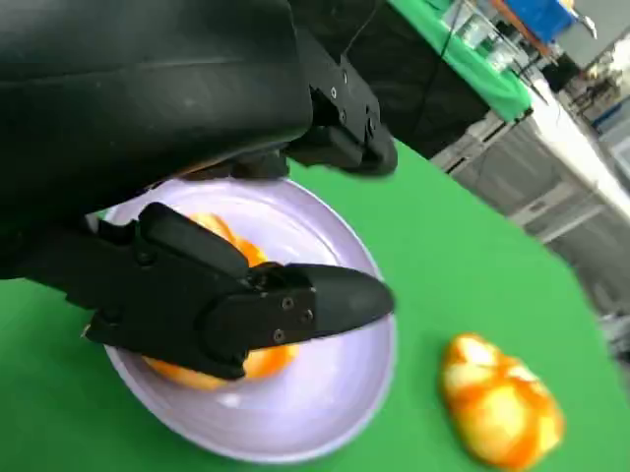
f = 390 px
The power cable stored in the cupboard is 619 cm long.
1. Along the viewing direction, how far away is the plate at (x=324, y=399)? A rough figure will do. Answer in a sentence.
The depth of the plate at (x=324, y=399) is 23 cm.
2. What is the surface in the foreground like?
It is a flat, plain green surface.
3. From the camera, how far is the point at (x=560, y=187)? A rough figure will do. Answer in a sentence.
Measured from the camera, the point at (x=560, y=187) is 118 cm away.
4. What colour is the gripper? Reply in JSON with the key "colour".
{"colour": "black"}
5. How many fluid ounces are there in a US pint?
There are 16 US fluid ounces in a US pint.
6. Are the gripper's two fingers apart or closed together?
Apart
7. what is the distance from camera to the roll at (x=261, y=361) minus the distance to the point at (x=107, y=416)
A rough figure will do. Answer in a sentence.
The camera's distance to the roll at (x=261, y=361) is greater than its distance to the point at (x=107, y=416) by 4 cm.
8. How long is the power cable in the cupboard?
619 cm
